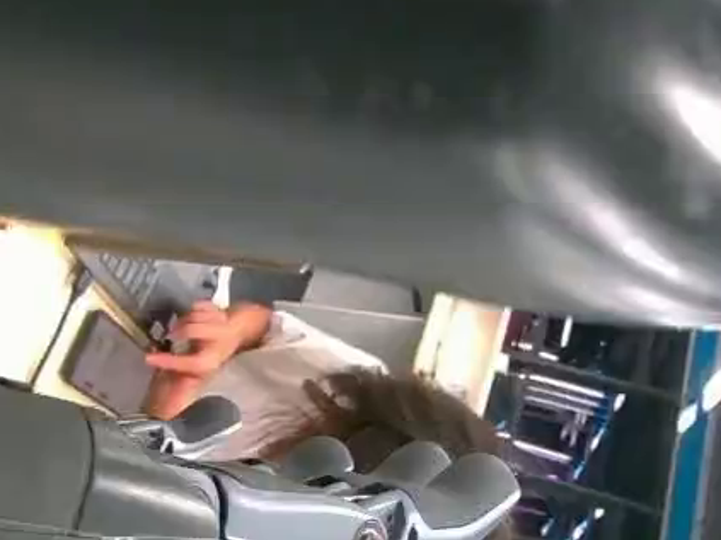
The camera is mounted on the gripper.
Say which is nearer to the lens: point <16, 321> or point <120, 275>.
Point <16, 321>.
What depth does the camera see point <46, 273> at?
0.617 meters.
Find the distance between point <7, 341> and point <120, 275>.
0.133 meters.
Report the depth value at point <55, 247>.
0.618 meters.
I want to know how far point <16, 321> is from point <2, 241>.
0.077 meters.
What's the z-distance of point <7, 341> from the camera?
0.588 meters.
For this image, determine the depth of point <2, 241>.
0.553 meters.
